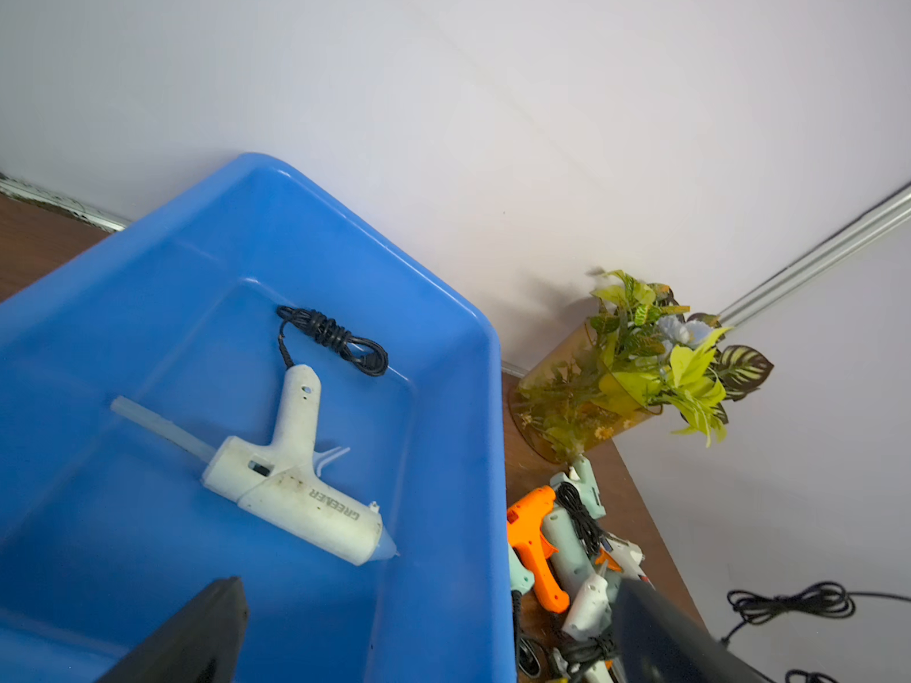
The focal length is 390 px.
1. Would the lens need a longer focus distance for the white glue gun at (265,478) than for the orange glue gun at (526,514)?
no
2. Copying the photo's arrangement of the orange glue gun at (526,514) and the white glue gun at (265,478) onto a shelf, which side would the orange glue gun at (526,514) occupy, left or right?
right
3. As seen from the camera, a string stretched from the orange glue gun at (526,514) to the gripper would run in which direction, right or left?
left
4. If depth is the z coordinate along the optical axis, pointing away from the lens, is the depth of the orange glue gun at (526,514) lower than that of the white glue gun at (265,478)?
no
